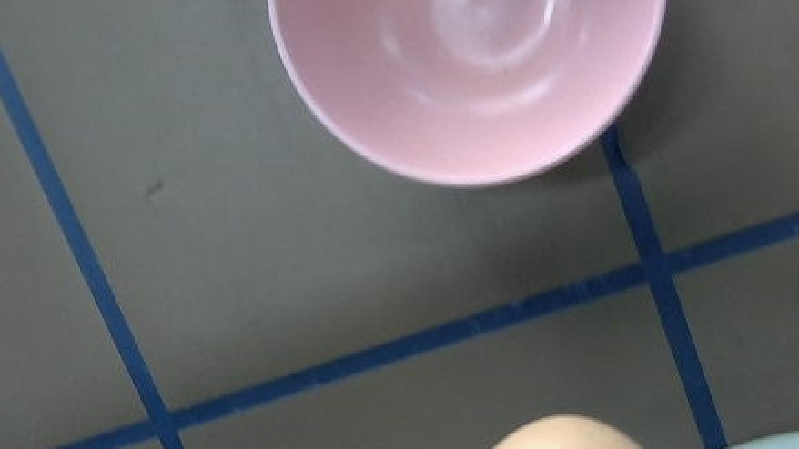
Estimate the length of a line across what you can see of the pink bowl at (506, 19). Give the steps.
Physical span ≈ 13.3 cm
Edge pixels: (272, 19), (661, 19)
Span in the image = 661 - 272 = 389 px
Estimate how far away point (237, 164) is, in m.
0.361
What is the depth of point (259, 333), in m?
0.377
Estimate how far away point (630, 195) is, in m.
0.344
